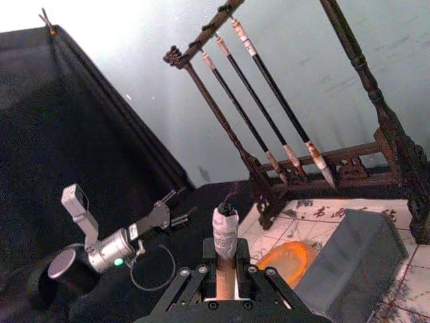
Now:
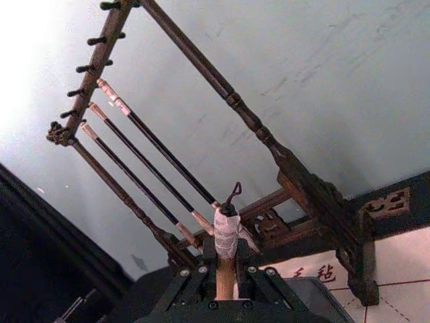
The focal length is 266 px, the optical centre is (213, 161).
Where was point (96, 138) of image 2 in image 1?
[214, 69]
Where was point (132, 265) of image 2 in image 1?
[197, 175]
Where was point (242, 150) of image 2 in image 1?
[336, 97]
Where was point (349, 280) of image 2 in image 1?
[411, 224]
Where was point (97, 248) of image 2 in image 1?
[169, 155]
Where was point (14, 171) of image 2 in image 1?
[108, 76]
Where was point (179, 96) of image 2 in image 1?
[288, 36]
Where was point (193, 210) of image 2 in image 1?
[286, 144]
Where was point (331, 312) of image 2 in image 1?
[392, 240]
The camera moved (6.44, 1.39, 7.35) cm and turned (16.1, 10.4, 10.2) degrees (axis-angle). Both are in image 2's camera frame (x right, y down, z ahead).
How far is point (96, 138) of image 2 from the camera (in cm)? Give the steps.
In image 1: (214, 69)
Lens distortion: small
With the camera's turn undone = (214, 69) rotated by (-16.1, -10.4, -10.2) degrees = (157, 151)
Parallax in x = 157 − 96 = 61 px
Pixels from centre = 157 − 213 = -56 px
Depth = (focal length × move right − pixels from centre × move ahead) / parallax = (266 × 6.44 − (-56) × 7.35) / 61 = (1713.04 − (-411.6)) / 61 = 2124.64 / 61 = 34.8 cm
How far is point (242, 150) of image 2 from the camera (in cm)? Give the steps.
In image 1: (336, 97)
Lens distortion: small
With the camera's turn undone = (336, 97) rotated by (-16.1, -10.4, -10.2) degrees = (273, 160)
Parallax in x = 273 − 242 = 31 px
Pixels from centre = 273 − 213 = 60 px
Depth = (focal length × move right − pixels from centre × move ahead) / parallax = (266 × 6.44 − 60 × 7.35) / 31 = (1713.04 − 441) / 31 = 1272.04 / 31 = 41.0 cm
